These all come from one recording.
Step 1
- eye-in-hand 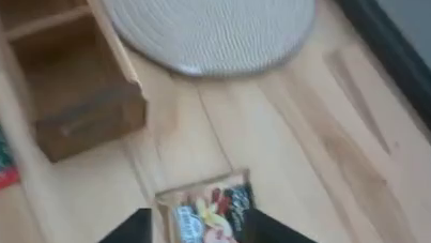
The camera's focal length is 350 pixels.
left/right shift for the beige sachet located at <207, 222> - right: 2 centimetres
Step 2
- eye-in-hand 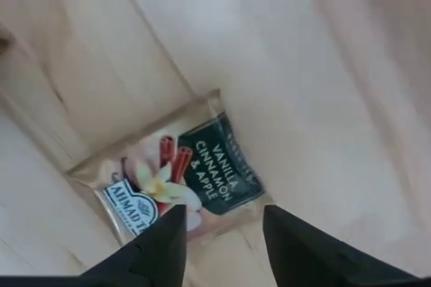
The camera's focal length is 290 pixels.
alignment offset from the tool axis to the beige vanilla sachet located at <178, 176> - left: 2 centimetres, then up: 0 centimetres
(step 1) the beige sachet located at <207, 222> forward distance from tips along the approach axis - 12 centimetres
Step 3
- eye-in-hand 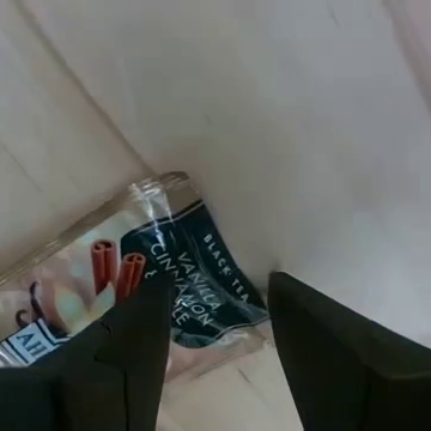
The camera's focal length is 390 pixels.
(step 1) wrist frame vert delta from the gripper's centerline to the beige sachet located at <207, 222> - down: 7 centimetres
